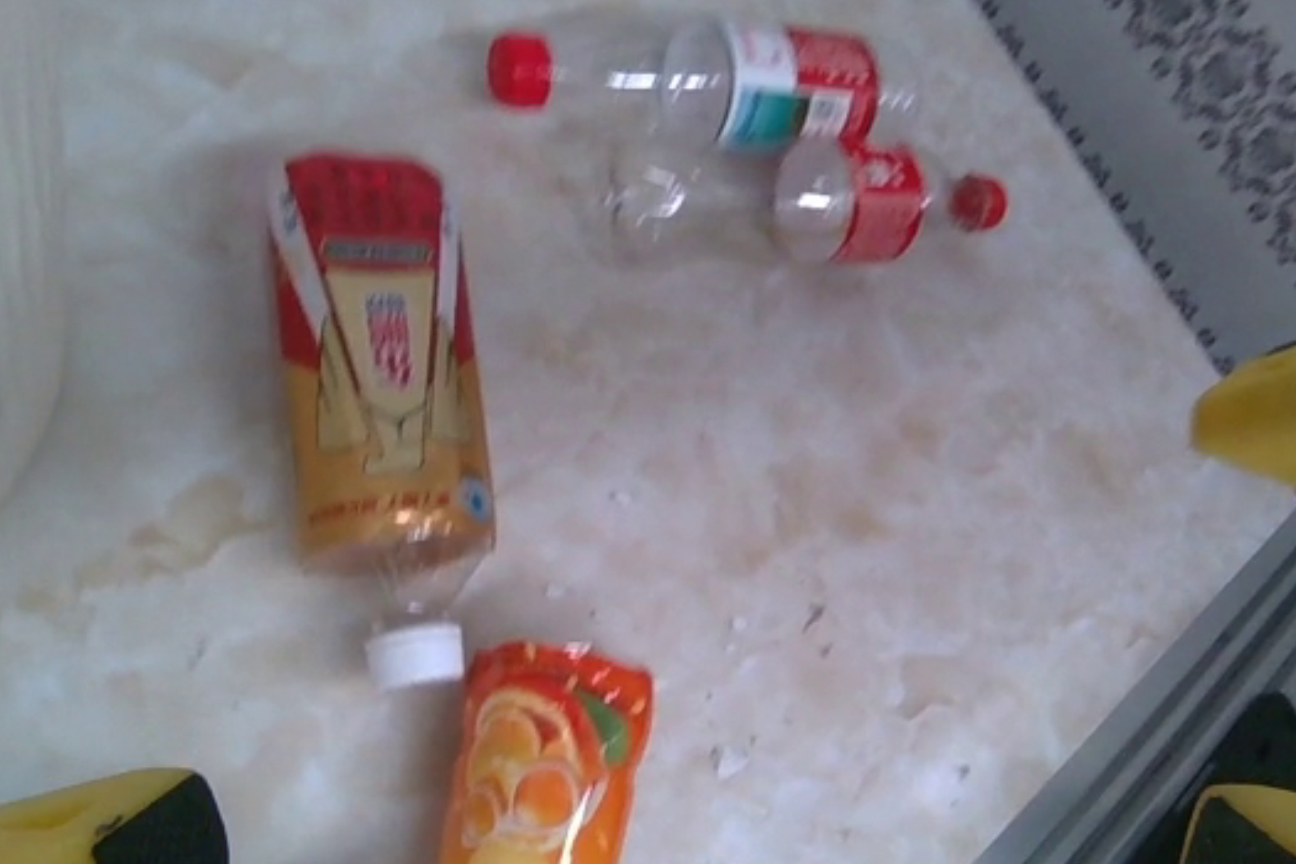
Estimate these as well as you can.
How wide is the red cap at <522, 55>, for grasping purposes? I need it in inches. 1
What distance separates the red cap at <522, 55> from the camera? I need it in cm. 41
